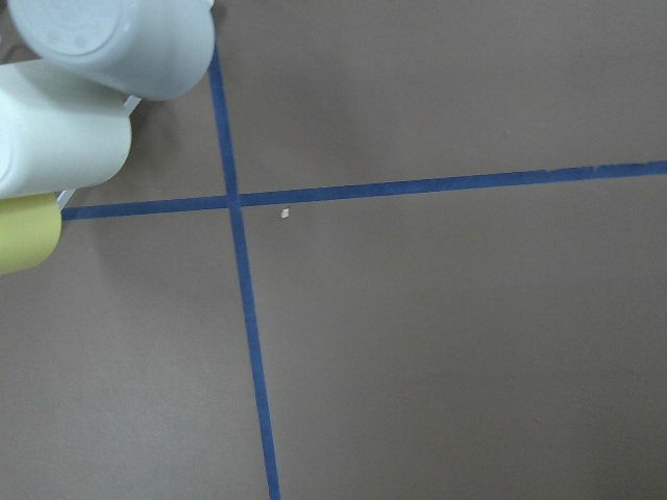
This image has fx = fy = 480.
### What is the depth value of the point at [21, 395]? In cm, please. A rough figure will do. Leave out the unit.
42

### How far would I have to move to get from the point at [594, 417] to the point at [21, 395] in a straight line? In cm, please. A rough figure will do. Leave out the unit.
48

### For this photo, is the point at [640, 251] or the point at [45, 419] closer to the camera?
point at [640, 251]

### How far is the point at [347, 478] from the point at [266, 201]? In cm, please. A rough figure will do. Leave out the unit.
24

